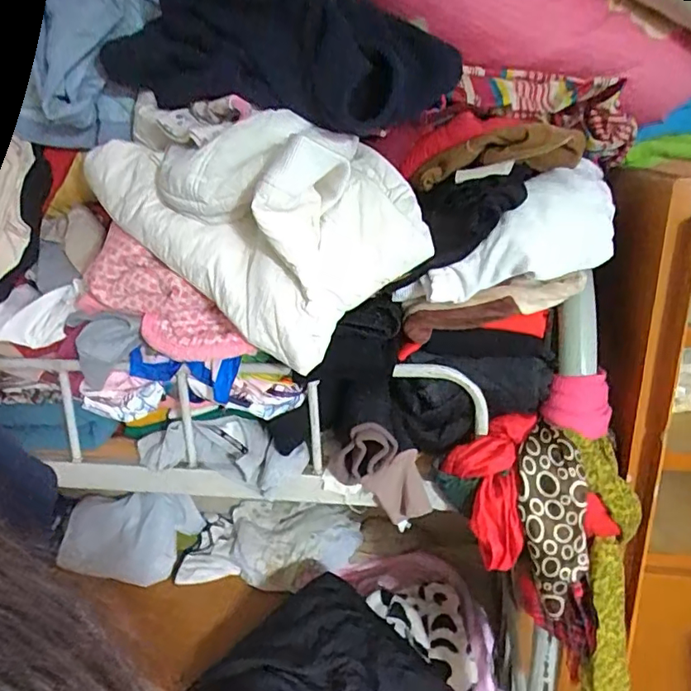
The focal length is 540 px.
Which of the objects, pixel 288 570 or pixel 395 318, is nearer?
pixel 395 318

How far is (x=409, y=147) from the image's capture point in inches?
30.58

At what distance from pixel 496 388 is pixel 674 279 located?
0.251m

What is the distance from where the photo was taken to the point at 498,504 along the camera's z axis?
0.712 metres

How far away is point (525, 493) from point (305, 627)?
0.956 m

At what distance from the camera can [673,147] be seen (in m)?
0.865

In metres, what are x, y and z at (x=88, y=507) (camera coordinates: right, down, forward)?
(-0.920, 0.579, 1.933)

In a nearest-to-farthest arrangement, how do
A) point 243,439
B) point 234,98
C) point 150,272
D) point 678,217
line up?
point 678,217 < point 234,98 < point 150,272 < point 243,439

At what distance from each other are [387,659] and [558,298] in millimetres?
978

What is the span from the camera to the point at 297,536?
177.0cm

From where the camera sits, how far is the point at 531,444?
709 mm

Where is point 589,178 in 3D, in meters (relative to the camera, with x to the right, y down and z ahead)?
(0.305, -0.208, 0.672)

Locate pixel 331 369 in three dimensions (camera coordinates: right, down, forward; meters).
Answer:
(-0.020, 0.034, 0.745)

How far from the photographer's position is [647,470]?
0.727 meters

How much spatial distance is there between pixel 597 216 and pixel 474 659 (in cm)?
111.9

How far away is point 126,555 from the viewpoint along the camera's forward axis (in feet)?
6.264

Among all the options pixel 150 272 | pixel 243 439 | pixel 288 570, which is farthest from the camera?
pixel 288 570

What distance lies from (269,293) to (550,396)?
397mm

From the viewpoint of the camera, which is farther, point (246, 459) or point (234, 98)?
point (246, 459)

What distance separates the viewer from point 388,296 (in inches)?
30.04

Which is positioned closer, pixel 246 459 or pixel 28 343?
pixel 246 459

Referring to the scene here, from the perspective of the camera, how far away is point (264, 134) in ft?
2.290

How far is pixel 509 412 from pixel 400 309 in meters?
0.209
